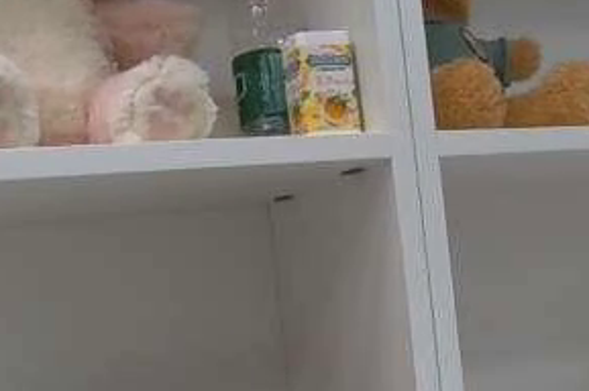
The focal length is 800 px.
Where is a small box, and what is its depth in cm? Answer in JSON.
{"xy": [316, 56], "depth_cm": 56.2}
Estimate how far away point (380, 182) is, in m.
0.564
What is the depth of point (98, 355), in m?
0.709
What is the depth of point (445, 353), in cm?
55.8
